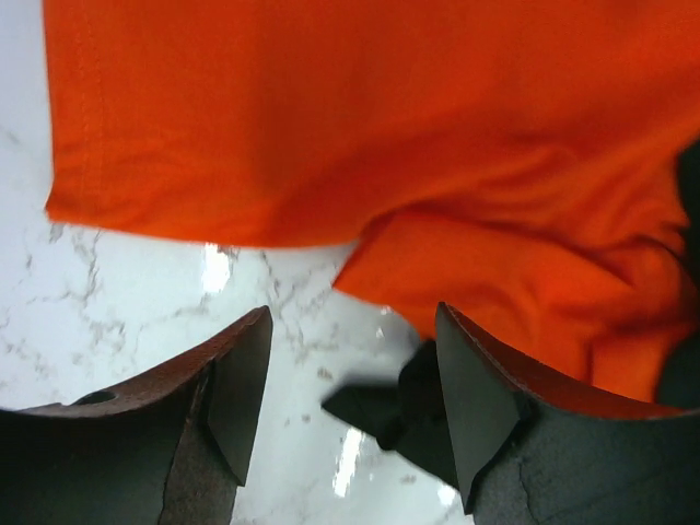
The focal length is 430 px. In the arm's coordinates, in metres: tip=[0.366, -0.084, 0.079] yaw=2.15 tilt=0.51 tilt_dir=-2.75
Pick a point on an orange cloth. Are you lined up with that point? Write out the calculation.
Orange cloth: pixel (494, 142)
Spot straight below the gripper: (341, 270)
Gap right in the picture ≈ 0.062 m
Gap up in the picture ≈ 0.054 m
Picture right, in the arm's axes = (cos(yaw), sin(yaw)) = (cos(2.15), sin(2.15)) = (-0.547, 0.837)
Picture up, in the arm's axes = (-sin(yaw), cos(yaw)) = (-0.837, -0.547)
Move = gap right · picture right + gap up · picture up = 0.062 · (-0.547, 0.837) + 0.054 · (-0.837, -0.547) = (-0.079, 0.022) m
New position = tip + move = (0.366, -0.084) + (-0.079, 0.022) = (0.287, -0.062) m
Distance to move = √((-0.079)² + 0.022²) = 0.082 m
Lined up (within 0.02 m)? 0.082 ≥ 0.02, so no
